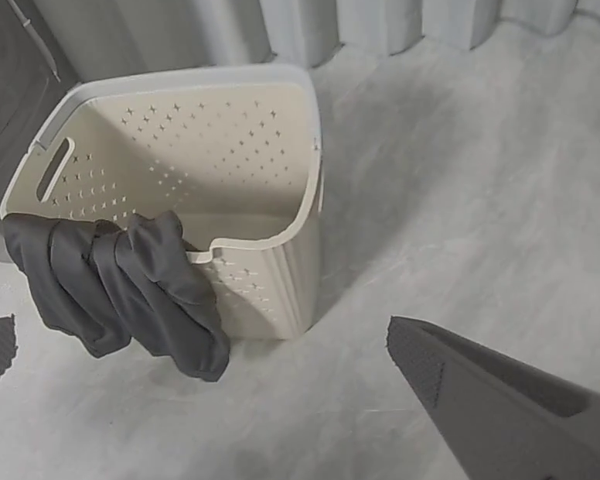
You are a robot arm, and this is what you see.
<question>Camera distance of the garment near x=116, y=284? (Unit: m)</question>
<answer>Roughly 0.405 meters</answer>
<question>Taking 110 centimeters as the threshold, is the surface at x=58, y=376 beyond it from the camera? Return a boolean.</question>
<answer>False</answer>
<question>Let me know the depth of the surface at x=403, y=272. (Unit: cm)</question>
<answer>Roughly 70.5 centimeters</answer>
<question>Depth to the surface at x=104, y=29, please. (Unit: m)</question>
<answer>Roughly 0.859 meters</answer>
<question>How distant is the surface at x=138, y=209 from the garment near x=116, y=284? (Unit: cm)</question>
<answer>Roughly 34.6 centimeters</answer>
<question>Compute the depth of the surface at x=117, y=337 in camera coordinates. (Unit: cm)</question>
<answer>Roughly 48.4 centimeters</answer>
